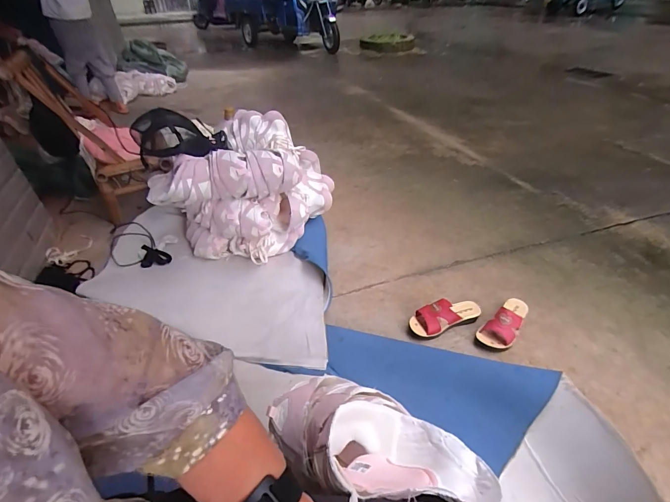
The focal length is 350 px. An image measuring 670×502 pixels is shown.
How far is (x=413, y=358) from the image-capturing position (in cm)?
87.1

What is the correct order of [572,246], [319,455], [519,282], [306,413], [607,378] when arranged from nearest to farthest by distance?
[319,455]
[306,413]
[607,378]
[519,282]
[572,246]

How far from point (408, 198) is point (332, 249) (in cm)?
50.4

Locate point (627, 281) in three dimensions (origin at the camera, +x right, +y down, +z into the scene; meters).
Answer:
(0.985, 0.104, 1.177)

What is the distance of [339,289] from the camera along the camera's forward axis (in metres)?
1.13

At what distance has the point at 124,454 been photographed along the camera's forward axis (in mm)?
250

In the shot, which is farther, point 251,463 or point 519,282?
point 519,282

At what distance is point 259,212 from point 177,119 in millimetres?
371

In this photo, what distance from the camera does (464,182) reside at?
171.4 cm

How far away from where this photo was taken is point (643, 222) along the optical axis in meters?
1.48

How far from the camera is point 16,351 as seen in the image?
18.1cm

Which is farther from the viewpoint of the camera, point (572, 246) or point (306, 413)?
point (572, 246)

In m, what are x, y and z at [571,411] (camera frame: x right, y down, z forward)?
(0.513, 0.349, 0.756)

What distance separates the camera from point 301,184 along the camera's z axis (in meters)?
1.23

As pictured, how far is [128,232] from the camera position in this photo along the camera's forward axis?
125.9 centimetres

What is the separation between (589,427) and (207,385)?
82.1cm

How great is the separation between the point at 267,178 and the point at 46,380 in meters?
0.92

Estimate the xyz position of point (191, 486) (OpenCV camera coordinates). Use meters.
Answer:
(-0.104, 0.172, 0.254)

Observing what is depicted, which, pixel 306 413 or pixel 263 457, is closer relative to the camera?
pixel 263 457

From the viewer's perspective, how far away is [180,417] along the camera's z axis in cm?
24.1

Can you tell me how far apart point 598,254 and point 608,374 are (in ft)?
1.88

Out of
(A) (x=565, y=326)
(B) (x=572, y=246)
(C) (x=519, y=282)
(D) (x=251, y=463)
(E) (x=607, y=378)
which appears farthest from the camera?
(B) (x=572, y=246)

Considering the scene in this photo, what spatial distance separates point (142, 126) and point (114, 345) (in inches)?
41.22
